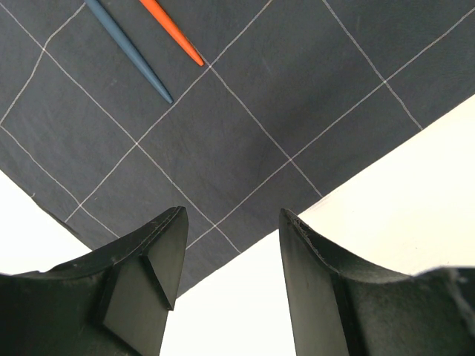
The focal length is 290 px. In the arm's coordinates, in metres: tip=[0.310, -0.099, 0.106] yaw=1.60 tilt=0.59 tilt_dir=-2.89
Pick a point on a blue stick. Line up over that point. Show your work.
Blue stick: at (111, 22)
Going straight down, the gripper lands at: (253, 165)
Gap right in the picture ~ -0.107 m
Gap up in the picture ~ 0.107 m
Picture right, in the arm's axes = (cos(yaw), sin(yaw)) = (cos(1.60), sin(1.60)) = (-0.029, 1.000)
Picture up, in the arm's axes = (-sin(yaw), cos(yaw)) = (-1.000, -0.029)
Move = gap right * picture right + gap up * picture up = -0.107 * (-0.029, 1.000) + 0.107 * (-1.000, -0.029) = (-0.104, -0.110) m
Goal = tip + move = (0.310, -0.099) + (-0.104, -0.110) = (0.206, -0.209) m
Distance to move = sqrt((-0.104)**2 + (-0.110)**2) = 0.151 m
Already lined up (within 0.02 m)? 0.151 >= 0.02, so no
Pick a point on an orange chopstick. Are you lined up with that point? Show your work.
Orange chopstick: at (171, 25)
Going straight down, the gripper lands at: (253, 165)
Gap right in the picture ~ -0.061 m
Gap up in the picture ~ 0.104 m
Picture right, in the arm's axes = (cos(yaw), sin(yaw)) = (cos(1.60), sin(1.60)) = (-0.029, 1.000)
Picture up, in the arm's axes = (-sin(yaw), cos(yaw)) = (-1.000, -0.029)
Move = gap right * picture right + gap up * picture up = -0.061 * (-0.029, 1.000) + 0.104 * (-1.000, -0.029) = (-0.102, -0.064) m
Goal = tip + move = (0.310, -0.099) + (-0.102, -0.064) = (0.208, -0.163) m
Distance to move = sqrt((-0.102)**2 + (-0.064)**2) = 0.120 m
Lined up (within 0.02 m)? 0.120 >= 0.02, so no
